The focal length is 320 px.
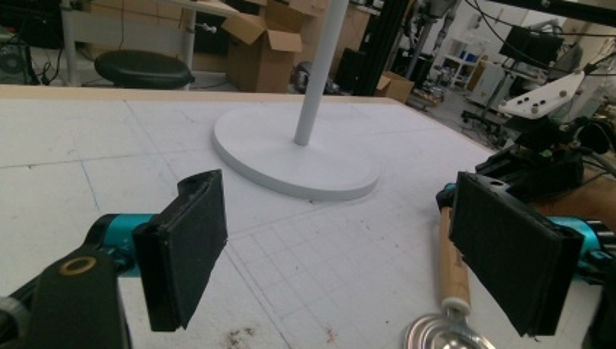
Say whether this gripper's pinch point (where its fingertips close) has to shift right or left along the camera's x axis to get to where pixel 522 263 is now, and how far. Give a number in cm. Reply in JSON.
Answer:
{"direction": "right", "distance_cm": 3.8}

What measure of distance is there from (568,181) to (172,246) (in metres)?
0.352

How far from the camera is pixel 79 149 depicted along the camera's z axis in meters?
0.280

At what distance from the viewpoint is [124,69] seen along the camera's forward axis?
1.043m

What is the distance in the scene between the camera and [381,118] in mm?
625

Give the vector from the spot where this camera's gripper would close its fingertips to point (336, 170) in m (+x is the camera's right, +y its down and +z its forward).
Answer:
(0.022, -0.009, 0.239)

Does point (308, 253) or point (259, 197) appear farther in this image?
point (259, 197)

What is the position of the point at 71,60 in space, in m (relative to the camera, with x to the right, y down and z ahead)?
(-1.206, -0.578, 1.600)

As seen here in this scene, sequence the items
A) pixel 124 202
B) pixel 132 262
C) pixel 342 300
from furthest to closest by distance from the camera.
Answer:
1. pixel 124 202
2. pixel 342 300
3. pixel 132 262

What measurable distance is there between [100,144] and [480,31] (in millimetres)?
4930

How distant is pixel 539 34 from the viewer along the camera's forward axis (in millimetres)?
3041

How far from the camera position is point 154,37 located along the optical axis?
1.726 meters

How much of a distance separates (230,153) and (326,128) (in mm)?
178

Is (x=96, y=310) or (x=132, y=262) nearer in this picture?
(x=96, y=310)

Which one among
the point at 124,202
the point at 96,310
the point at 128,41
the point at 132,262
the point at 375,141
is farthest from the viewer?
the point at 128,41

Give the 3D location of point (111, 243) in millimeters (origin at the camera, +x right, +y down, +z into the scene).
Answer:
(-47, 17, 75)

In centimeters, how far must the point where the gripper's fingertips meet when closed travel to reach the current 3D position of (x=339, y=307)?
12.7

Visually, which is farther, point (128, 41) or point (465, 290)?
point (128, 41)

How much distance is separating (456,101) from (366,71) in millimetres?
3289

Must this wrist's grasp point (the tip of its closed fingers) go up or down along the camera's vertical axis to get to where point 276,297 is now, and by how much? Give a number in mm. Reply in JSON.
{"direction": "down", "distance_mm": 73}

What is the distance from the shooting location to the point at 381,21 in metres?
1.439

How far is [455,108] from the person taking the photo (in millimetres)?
3897

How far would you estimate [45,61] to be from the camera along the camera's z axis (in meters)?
1.756

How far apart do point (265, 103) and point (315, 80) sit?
0.618 feet

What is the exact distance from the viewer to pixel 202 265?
80 millimetres

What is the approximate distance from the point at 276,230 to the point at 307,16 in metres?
2.477

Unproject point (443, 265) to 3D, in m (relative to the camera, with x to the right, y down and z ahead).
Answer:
(0.109, 0.074, 0.250)
